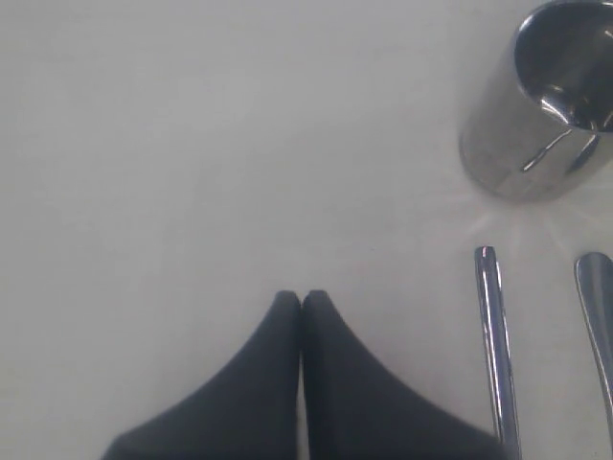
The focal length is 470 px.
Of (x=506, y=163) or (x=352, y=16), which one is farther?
(x=352, y=16)

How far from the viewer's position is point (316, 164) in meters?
0.276

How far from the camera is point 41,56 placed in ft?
1.033

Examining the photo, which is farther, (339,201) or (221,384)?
(339,201)

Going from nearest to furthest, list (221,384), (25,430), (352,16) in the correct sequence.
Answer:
(221,384) → (25,430) → (352,16)

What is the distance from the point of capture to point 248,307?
24.9 centimetres

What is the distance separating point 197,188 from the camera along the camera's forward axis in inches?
10.82

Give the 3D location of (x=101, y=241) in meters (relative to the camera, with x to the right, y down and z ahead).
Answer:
(-0.114, 0.018, 0.266)

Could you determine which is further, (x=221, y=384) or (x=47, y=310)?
(x=47, y=310)

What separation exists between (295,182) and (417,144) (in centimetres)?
7.5

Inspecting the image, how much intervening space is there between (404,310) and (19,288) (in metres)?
0.207

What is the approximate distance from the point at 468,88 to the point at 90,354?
10.16 inches

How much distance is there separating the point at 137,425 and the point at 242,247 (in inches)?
3.94

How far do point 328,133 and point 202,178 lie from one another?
0.079 meters

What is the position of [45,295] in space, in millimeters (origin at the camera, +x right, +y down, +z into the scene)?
(-140, 47, 257)

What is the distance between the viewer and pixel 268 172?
0.276 metres

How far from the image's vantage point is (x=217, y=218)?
10.53 inches

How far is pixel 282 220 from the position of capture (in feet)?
0.870

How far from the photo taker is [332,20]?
12.26 inches

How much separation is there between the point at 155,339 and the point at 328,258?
99 millimetres

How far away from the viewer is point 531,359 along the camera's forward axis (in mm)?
233

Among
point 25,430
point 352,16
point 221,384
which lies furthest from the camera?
point 352,16

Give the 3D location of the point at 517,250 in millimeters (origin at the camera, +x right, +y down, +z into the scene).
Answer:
(113, 22, 252)
